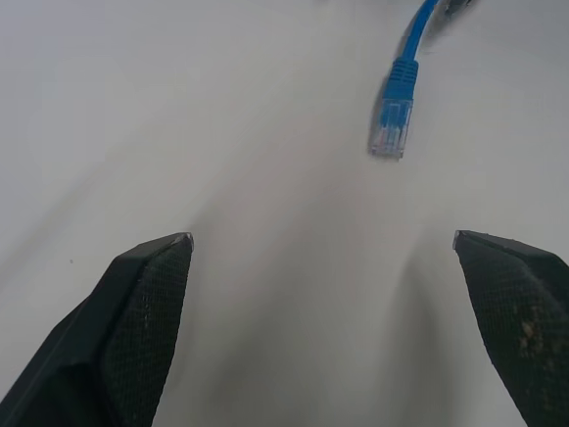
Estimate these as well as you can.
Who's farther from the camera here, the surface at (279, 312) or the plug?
the plug
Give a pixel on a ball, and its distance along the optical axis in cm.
ball not visible
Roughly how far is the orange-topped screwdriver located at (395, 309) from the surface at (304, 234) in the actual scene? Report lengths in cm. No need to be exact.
no orange-topped screwdriver visible
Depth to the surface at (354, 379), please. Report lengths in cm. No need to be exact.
11 cm
